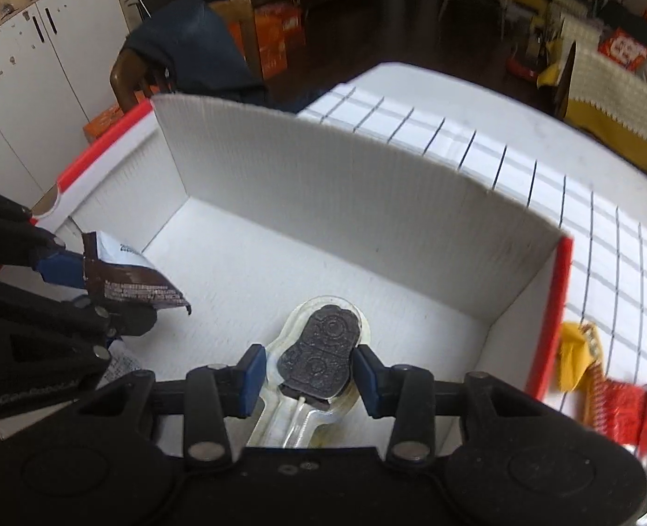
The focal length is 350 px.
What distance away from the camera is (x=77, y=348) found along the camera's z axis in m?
0.086

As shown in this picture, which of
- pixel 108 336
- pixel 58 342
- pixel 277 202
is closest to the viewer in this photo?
pixel 58 342

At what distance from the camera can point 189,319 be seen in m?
0.227

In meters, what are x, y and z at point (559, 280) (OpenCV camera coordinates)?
(0.098, 0.006, 0.121)

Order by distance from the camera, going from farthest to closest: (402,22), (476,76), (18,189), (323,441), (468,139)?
1. (402,22)
2. (476,76)
3. (18,189)
4. (468,139)
5. (323,441)

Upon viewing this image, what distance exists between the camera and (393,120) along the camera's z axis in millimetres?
348

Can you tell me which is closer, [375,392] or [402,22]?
[375,392]

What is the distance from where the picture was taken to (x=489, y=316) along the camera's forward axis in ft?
0.679

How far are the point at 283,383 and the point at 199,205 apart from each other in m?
0.200

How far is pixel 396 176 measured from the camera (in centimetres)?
16.9

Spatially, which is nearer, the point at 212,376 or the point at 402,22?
the point at 212,376

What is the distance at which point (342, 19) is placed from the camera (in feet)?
7.682

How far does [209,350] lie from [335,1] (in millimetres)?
3564

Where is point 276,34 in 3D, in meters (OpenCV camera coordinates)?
(-0.246, -1.274, 1.622)

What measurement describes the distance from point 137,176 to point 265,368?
179 mm

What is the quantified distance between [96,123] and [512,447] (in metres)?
1.773

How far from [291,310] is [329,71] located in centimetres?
190.5

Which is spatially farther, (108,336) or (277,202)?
(277,202)

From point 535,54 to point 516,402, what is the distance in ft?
8.873

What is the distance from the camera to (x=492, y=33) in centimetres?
229.7

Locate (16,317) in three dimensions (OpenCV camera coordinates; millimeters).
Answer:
(-95, 16, 75)

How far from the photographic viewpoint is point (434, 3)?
2.752m

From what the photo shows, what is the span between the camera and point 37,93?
3.240 feet
